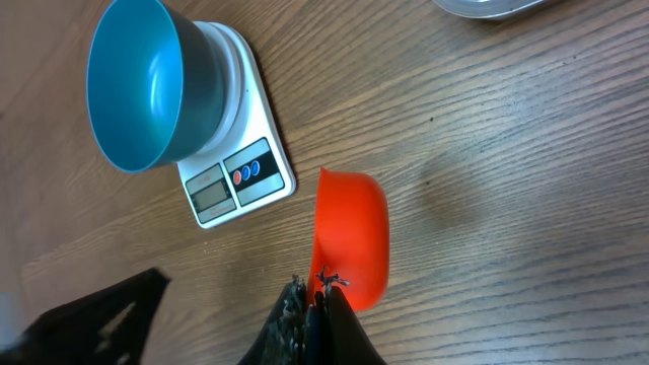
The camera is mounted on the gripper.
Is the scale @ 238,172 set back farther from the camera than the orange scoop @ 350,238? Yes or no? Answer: yes
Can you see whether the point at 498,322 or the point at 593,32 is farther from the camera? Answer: the point at 498,322
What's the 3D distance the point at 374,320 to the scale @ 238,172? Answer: about 20.0 cm
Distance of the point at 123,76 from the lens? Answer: about 36.4 cm
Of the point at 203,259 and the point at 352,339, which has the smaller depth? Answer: the point at 352,339
